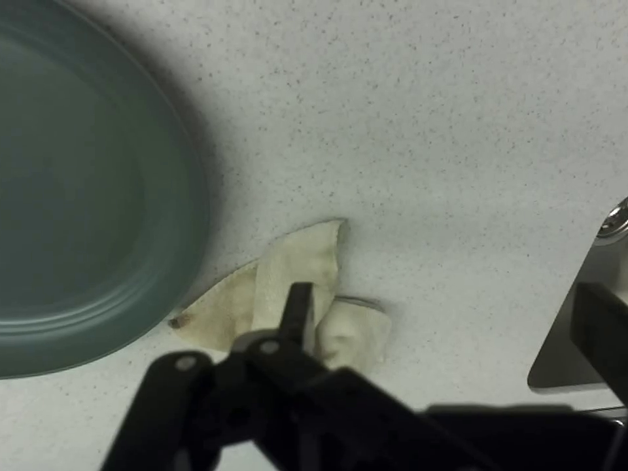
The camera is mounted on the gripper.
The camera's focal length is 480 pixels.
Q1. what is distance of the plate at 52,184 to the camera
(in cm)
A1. 30.0

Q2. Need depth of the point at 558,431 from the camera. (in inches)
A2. 3.4

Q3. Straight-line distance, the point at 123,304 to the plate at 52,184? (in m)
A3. 0.092

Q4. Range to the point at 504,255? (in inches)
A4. 16.0

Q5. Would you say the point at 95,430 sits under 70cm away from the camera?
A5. Yes

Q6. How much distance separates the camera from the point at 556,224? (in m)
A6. 0.400

